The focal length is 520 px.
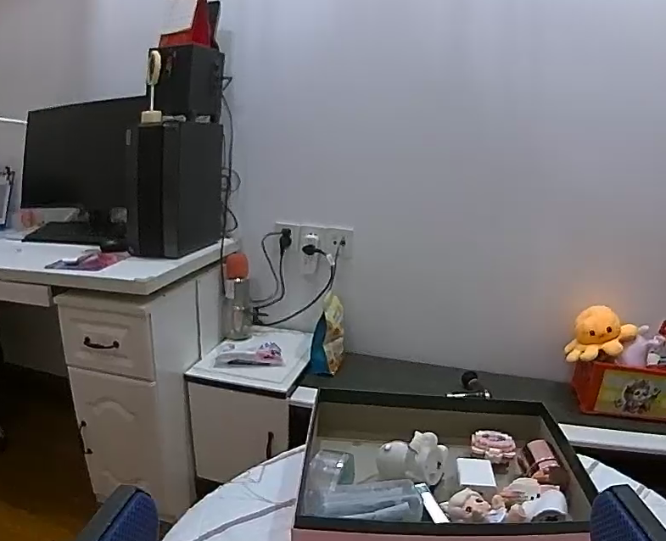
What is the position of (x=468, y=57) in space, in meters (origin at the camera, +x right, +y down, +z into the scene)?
(0.376, -0.625, 1.388)

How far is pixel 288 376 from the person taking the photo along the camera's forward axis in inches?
53.89

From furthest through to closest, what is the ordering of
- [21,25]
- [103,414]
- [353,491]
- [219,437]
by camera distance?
[21,25] → [219,437] → [103,414] → [353,491]

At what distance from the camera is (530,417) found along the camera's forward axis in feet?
1.925

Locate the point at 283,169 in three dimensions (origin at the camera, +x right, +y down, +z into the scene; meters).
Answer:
(-0.152, -0.312, 1.582)

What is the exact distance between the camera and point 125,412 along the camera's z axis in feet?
4.141

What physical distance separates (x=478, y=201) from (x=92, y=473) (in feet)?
4.553

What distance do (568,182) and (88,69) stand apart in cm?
166.4

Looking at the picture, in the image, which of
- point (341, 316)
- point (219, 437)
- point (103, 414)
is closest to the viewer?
point (103, 414)

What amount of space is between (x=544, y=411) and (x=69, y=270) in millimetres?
1152

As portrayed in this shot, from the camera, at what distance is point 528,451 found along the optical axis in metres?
0.512

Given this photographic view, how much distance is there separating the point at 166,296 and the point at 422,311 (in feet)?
2.472

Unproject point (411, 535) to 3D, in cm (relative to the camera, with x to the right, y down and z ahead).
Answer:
(6.1, 20.9, 37.3)

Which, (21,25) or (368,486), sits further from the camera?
(21,25)

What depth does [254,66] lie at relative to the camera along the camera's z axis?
153.6 centimetres

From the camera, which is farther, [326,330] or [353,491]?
[326,330]

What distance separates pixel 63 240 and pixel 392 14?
1.227 meters

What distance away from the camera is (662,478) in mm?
1124

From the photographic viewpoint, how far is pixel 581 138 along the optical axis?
1355mm

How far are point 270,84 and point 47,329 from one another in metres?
1.338

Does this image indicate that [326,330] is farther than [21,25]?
No

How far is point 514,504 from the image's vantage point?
17.13 inches

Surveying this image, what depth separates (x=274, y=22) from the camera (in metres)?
1.493
